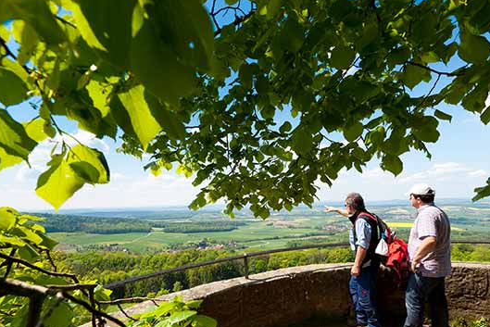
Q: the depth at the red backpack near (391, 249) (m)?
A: 3.81 meters
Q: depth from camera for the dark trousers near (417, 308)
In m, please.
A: 3.45 meters
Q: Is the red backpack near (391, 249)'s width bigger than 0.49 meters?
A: no
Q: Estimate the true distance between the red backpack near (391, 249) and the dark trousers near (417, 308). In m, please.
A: 0.68 meters
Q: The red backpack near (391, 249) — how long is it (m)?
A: 0.85 meters
